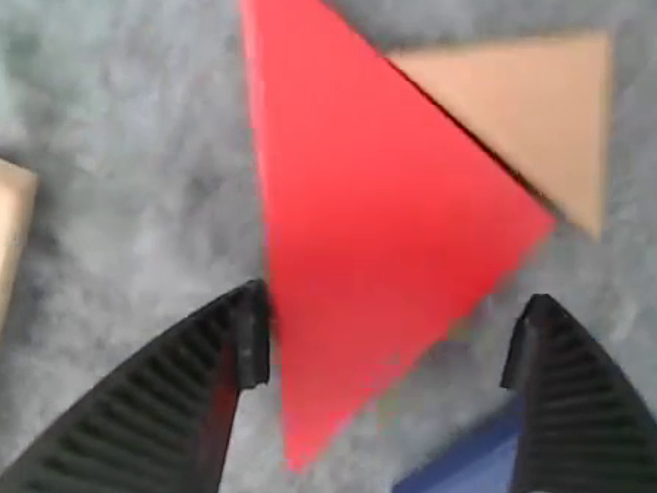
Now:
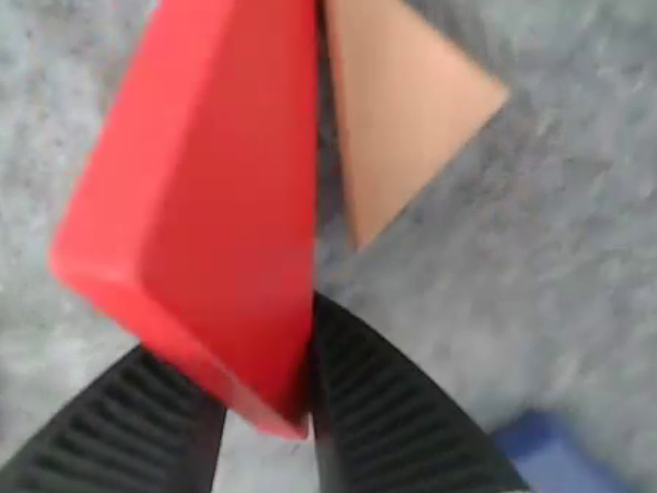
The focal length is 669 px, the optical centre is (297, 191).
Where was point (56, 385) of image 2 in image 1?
[121, 283]
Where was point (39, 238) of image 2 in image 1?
[143, 112]
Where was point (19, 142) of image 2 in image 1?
[149, 5]
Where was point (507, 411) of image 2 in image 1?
hidden
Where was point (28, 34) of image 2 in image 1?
out of view
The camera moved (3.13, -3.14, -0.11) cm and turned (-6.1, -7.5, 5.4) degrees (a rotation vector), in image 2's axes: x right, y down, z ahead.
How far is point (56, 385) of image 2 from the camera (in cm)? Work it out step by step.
In image 1: (121, 283)
Lens distortion: small
With the camera's turn undone = (121, 283) rotated by (6.1, 7.5, -5.4) degrees = (219, 221)
Disparity in y = 221 - 385 = -164 px
Pixels from centre = 221 - 191 = 30 px
Depth = (focal length * move down - pixels from centre * move ahead) / disparity = (669 * (-3.14) - 30 * (-0.11)) / (-164) = (-2100.66 - (-3.3)) / (-164) = -2097.36 / (-164) = 12.8 cm
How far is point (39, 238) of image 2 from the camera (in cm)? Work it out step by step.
In image 1: (143, 112)
Lens distortion: small
With the camera's turn undone = (143, 112) rotated by (6.1, 7.5, -5.4) degrees = (221, 52)
Disparity in y = 52 - 238 = -186 px
Pixels from centre = 52 - 191 = -139 px
Depth = (focal length * move down - pixels from centre * move ahead) / disparity = (669 * (-3.14) - (-139) * (-0.11)) / (-186) = (-2100.66 - 15.29) / (-186) = -2115.95 / (-186) = 11.4 cm
